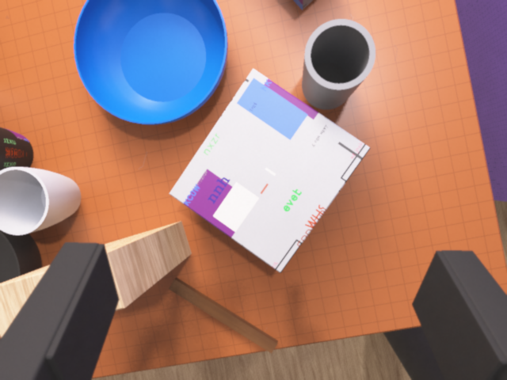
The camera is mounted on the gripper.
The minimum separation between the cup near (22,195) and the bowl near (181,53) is 0.07 m.
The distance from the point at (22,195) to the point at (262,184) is 0.22 m.
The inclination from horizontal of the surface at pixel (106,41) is 39°.
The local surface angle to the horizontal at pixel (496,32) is 90°.
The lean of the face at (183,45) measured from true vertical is 90°.
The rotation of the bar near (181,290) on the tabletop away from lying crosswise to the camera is 31°.
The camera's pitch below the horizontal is 84°.
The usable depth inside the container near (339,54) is 0.08 m.
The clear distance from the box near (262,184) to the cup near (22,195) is 0.10 m.
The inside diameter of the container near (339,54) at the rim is 0.04 m.
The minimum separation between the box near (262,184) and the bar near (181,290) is 0.07 m.
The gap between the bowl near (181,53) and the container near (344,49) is 0.06 m.
